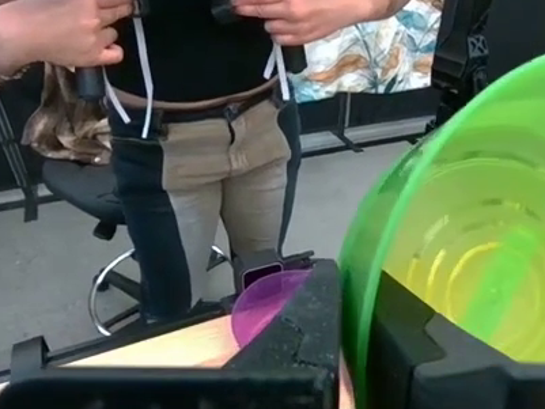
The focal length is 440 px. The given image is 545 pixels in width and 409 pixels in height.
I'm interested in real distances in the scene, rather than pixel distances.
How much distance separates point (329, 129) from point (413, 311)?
231.7 centimetres

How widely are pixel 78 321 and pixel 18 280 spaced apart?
334mm

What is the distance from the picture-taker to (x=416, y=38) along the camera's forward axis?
2.01 m

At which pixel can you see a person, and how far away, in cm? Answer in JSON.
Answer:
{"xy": [197, 131], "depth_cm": 69.8}

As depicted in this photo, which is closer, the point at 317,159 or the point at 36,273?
the point at 36,273

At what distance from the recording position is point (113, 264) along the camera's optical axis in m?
1.43

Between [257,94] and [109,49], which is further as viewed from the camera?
[257,94]

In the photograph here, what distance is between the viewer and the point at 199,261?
0.85 metres

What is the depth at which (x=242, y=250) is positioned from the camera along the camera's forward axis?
3.039 ft

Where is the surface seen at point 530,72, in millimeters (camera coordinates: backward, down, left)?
(-100, -31, -61)

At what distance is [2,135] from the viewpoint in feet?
6.01

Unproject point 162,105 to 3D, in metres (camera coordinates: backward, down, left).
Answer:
(-0.658, -0.146, 0.161)

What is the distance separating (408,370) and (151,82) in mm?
639

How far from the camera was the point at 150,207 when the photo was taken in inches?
29.65

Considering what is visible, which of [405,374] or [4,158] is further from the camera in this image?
[4,158]

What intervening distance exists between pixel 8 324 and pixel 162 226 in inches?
37.62

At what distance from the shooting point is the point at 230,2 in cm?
57.4

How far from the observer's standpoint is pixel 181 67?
64.1 cm
